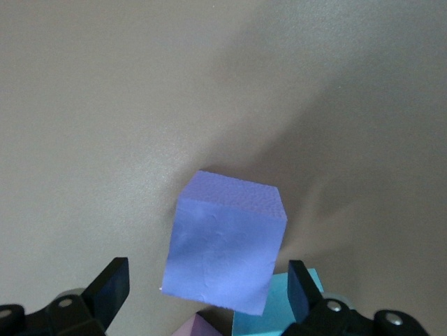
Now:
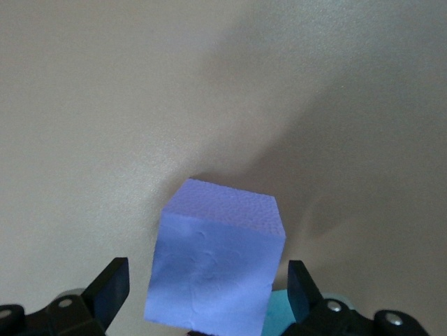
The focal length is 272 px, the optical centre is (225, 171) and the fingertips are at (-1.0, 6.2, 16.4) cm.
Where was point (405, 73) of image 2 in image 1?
[397, 75]
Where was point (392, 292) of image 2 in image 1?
[384, 276]
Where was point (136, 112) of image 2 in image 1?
[151, 109]
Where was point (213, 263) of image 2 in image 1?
[223, 243]
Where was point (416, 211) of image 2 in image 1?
[406, 201]
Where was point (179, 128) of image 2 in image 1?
[190, 124]
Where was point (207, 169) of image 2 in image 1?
[216, 161]
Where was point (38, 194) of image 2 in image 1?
[61, 184]
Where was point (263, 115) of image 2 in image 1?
[267, 112]
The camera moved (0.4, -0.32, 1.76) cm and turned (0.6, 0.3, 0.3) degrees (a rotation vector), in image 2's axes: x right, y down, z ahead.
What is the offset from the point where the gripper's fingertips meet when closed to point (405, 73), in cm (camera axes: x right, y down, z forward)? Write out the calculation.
Same point in image 1: (397, 75)
Lens distortion: small
With the camera's turn undone = (397, 75) rotated by (-0.6, -0.3, -0.3) degrees = (394, 78)
Shift in x = 394 - 405 = -11 px
Pixels from centre = 394 - 225 = 169 px
Depth = (focal length * move right - pixels from centre * move ahead) / shift = (272 * 0.4 - 169 * 1.76) / (-11) = (108.8 - 297.44) / (-11) = -188.64 / (-11) = 17.1 cm
Right of the camera ~ 11.5 cm
Down from the camera ~ -6.2 cm
From the fingertips = (right, down, depth) - fingertips = (11.5, -6.2, 17.1) - (-1.0, 6.2, 16.4) = (12.5, -12.4, 0.7) cm
Would the fingertips close on that exact spot? no
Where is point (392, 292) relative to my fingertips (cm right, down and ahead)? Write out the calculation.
Same point in image 1: (384, 276)
Lens distortion: small
With the camera's turn undone = (384, 276) rotated by (-0.6, -0.3, -0.3) degrees = (383, 278)
Shift in y = 278 - 292 = -14 px
Pixels from centre = 278 - 171 = 107 px
Depth = (focal length * move down - pixels from centre * move ahead) / shift = (272 * (-0.32) - 107 * 1.76) / (-14) = (-87.04 - 188.32) / (-14) = -275.36 / (-14) = 19.7 cm
Right of the camera ~ 12.3 cm
Down from the camera ~ 8.8 cm
From the fingertips = (right, down, depth) - fingertips = (12.3, 8.8, 19.7) - (-1.0, 6.2, 16.4) = (13.3, 2.6, 3.3) cm
Would the fingertips close on that exact spot? no
